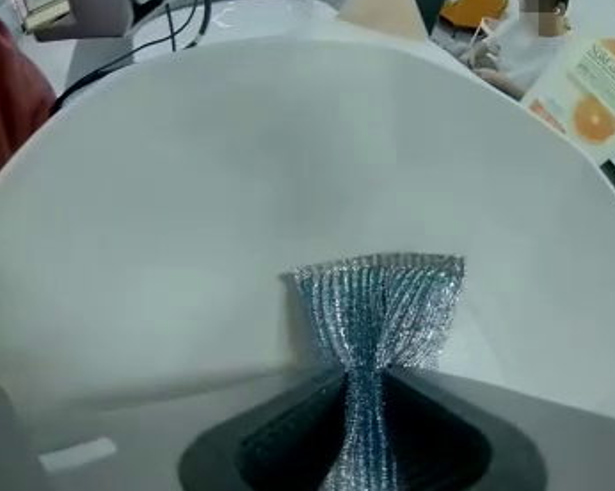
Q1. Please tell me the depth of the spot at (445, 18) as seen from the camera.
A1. About 1838 millimeters

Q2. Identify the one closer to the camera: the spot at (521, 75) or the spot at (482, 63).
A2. The spot at (521, 75)

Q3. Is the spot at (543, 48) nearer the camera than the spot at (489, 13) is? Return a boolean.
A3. True

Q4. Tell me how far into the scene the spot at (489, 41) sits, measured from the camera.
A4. About 978 millimeters

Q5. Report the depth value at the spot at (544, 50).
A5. About 719 millimeters

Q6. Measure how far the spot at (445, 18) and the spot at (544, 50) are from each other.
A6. About 1724 millimeters

